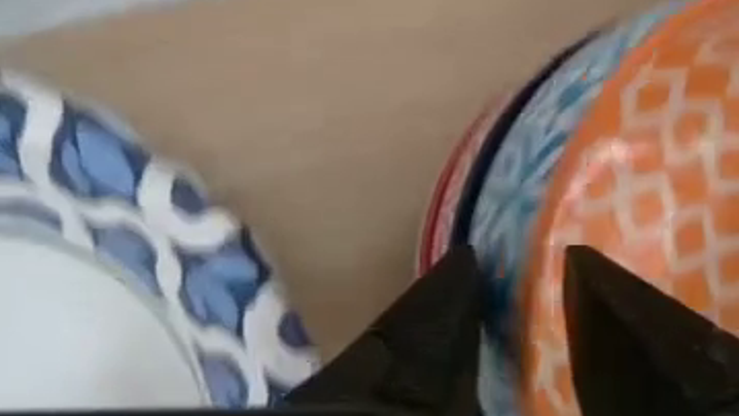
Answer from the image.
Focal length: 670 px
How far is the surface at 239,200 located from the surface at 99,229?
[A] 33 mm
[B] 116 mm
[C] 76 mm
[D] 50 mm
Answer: [D]
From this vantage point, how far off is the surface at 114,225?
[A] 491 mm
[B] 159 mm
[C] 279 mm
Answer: [B]
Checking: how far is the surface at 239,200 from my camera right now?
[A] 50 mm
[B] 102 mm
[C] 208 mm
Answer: [C]
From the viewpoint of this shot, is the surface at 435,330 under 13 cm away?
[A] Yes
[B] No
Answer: [A]
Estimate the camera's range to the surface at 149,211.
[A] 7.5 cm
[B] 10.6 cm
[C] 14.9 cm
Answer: [C]
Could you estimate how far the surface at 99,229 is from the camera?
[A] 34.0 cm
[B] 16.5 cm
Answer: [B]
